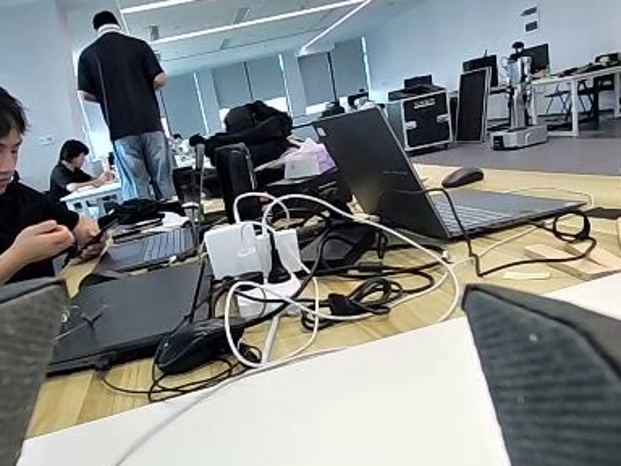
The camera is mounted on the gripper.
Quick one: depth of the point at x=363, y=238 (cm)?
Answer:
84.7 centimetres.
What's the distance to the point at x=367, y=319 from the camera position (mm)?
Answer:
587 millimetres.
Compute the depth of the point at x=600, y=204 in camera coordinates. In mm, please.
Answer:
867 millimetres.
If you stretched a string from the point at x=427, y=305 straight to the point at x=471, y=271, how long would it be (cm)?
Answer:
11.7 centimetres.
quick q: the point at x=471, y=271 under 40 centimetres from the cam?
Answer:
No.
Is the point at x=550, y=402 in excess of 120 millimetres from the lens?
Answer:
No.
